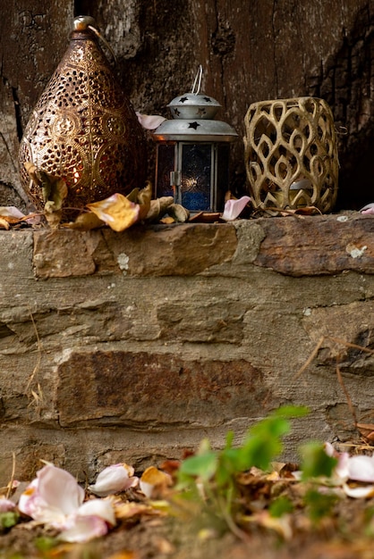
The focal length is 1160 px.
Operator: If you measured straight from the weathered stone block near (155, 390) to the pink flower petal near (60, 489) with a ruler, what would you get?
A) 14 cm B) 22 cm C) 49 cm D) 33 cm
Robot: B
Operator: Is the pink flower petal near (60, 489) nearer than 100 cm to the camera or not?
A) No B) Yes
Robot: A
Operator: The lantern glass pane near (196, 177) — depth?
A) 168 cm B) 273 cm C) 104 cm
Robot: A
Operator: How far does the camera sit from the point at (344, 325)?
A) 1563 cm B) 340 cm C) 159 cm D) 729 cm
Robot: C
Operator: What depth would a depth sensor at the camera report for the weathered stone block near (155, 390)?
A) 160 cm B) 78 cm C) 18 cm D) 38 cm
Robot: A
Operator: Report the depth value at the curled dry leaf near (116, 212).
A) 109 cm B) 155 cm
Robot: B
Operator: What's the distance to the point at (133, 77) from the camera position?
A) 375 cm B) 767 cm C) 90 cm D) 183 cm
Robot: D
